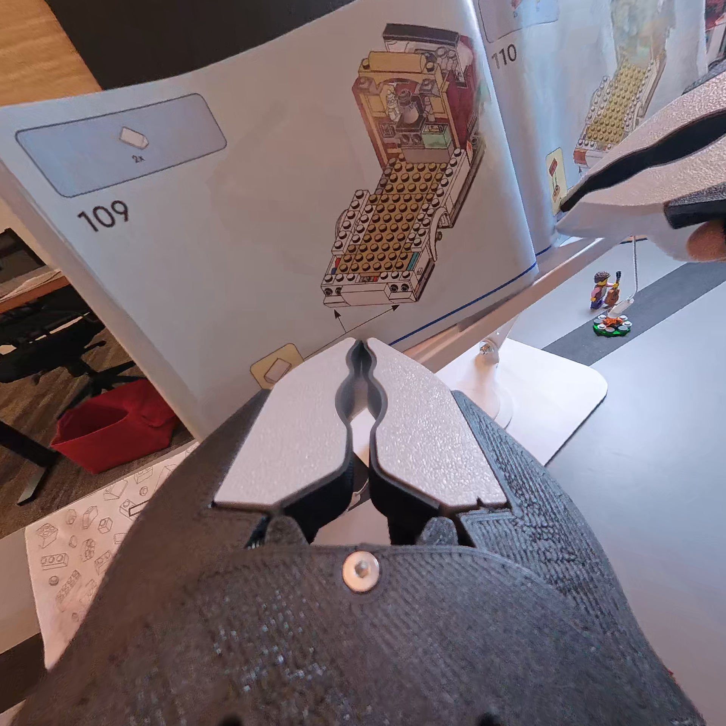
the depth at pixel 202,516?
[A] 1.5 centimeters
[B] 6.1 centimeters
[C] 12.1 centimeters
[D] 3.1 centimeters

B

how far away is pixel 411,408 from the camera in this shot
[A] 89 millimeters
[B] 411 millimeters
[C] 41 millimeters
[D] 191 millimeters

A

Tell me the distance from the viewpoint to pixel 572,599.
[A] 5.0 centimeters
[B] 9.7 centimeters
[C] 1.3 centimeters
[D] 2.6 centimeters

A

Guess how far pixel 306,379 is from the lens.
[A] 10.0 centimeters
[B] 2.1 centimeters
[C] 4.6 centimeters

A

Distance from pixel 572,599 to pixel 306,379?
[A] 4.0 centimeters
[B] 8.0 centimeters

B

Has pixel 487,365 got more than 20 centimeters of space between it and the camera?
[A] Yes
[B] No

A

